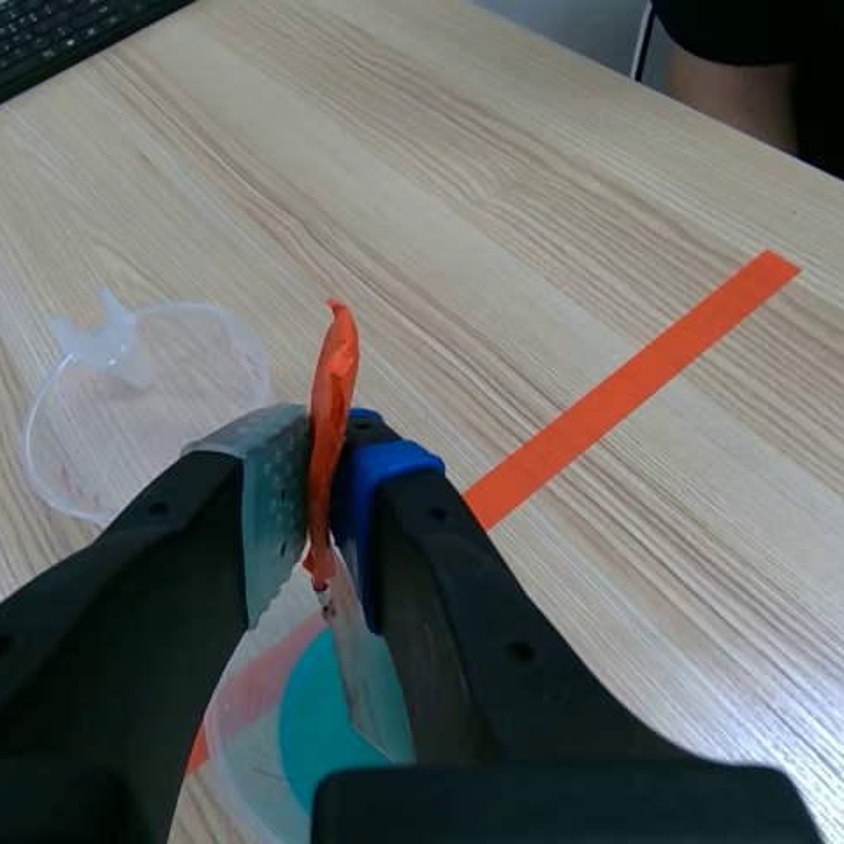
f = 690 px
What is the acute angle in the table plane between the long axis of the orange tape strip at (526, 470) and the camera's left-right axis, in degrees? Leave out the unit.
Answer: 39
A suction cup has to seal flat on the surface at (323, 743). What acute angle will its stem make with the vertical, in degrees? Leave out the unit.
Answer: 2
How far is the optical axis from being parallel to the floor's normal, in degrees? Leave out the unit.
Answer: 31
